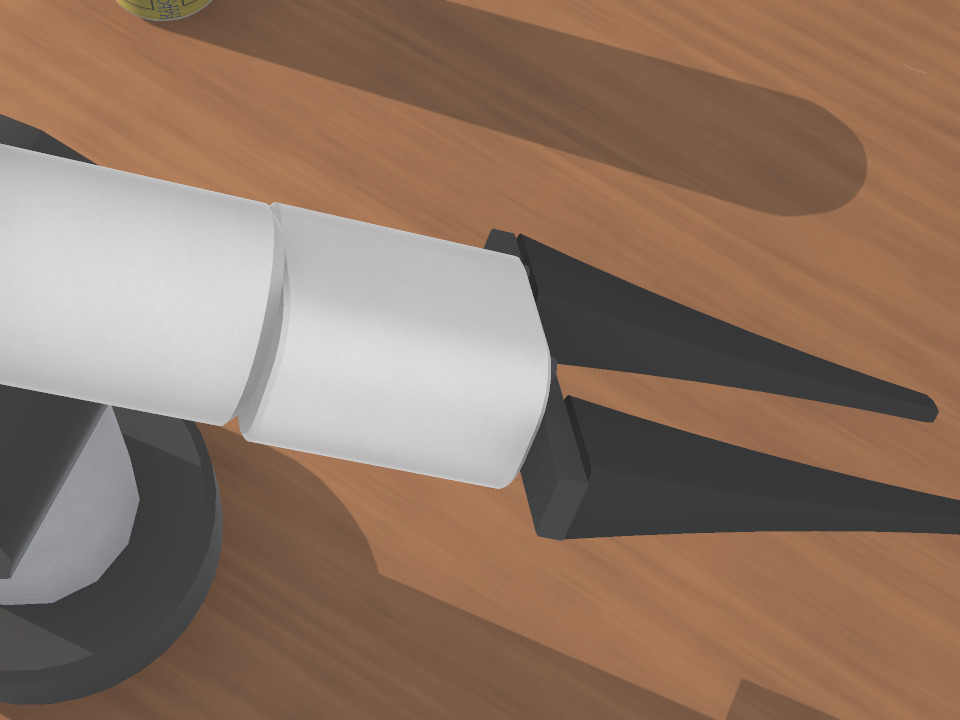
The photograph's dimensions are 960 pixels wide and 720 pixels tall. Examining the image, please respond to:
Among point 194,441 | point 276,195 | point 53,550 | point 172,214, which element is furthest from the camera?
point 276,195

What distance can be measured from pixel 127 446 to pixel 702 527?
450mm

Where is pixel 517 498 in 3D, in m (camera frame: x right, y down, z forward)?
(0.015, 0.055, 0.871)

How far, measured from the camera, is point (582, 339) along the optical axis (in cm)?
46.6

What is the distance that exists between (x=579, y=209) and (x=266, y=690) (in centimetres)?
24.4

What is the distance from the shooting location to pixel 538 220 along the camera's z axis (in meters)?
0.924

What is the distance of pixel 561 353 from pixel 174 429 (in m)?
0.401

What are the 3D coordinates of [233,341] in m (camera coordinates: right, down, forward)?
(-0.046, -0.003, 0.407)

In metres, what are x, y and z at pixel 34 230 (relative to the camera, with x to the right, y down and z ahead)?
(-0.081, -0.023, 0.396)

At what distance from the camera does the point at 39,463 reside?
67.0 centimetres

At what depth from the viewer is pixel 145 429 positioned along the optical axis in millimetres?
844

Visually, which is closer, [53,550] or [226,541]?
[53,550]

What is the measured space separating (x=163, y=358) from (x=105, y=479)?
373mm

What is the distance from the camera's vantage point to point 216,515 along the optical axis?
0.838 meters

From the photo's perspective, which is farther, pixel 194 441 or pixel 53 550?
pixel 194 441

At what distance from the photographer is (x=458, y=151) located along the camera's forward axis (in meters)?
0.938

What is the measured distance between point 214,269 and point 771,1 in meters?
0.610

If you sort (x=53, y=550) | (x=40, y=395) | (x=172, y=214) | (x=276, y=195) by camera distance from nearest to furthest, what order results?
(x=172, y=214) < (x=40, y=395) < (x=53, y=550) < (x=276, y=195)

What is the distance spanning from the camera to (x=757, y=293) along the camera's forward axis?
35.83 inches

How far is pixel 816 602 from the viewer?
2.799 feet

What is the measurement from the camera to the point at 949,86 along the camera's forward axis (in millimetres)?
954

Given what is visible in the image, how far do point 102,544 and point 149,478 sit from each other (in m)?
0.043
